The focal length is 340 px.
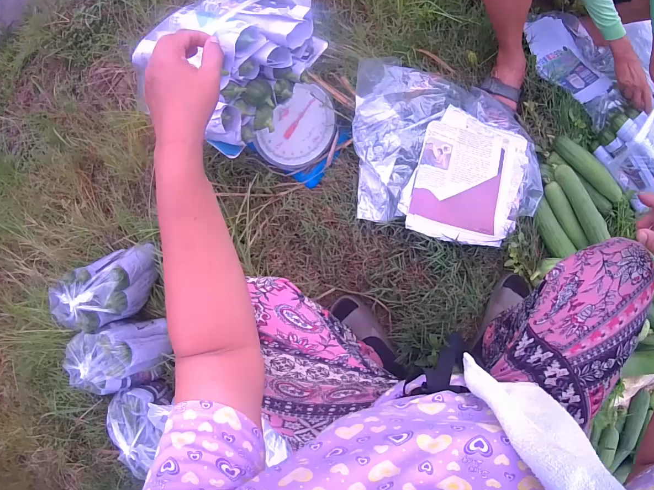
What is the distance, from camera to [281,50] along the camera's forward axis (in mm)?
482

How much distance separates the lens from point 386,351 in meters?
0.666

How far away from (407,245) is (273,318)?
399 mm

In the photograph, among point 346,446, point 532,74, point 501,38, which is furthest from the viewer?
point 532,74

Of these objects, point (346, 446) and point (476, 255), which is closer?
point (346, 446)

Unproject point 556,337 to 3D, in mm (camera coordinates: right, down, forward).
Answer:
(275, 115, 331)

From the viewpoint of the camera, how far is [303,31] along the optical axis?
1.500 feet

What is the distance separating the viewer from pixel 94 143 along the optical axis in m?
0.935

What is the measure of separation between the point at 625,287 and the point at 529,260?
17.47 inches

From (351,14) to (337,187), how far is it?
537mm

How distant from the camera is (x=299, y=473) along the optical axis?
0.686 ft

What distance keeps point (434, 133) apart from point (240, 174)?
1.588 feet

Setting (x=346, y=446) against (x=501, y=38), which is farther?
(x=501, y=38)

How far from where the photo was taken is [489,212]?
69.5 centimetres

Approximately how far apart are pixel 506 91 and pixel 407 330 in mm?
624

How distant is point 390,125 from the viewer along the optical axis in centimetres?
69.8

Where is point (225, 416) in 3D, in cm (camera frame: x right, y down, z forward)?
(-8.7, 14.5, 25.1)

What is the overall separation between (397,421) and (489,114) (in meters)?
0.735

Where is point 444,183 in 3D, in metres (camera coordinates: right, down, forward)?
(0.260, -0.136, 0.715)

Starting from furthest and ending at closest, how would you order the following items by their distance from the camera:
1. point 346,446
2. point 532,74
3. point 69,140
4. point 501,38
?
1. point 69,140
2. point 532,74
3. point 501,38
4. point 346,446

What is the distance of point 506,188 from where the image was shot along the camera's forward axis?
695mm

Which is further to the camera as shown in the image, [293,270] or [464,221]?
[293,270]

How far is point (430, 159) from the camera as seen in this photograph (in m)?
0.729
